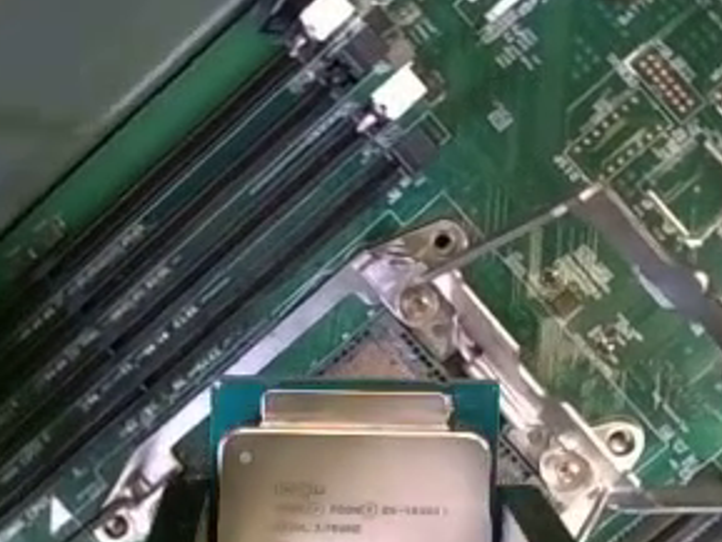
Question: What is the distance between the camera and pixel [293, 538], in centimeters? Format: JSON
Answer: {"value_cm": 13.8}

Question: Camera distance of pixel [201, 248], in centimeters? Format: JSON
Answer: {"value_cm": 20.8}

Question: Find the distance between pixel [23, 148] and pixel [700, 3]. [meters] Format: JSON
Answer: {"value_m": 0.138}

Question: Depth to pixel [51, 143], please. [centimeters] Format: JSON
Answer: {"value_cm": 18.1}

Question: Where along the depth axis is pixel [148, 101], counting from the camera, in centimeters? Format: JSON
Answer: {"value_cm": 20.7}

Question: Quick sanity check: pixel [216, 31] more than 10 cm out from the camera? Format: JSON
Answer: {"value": true}

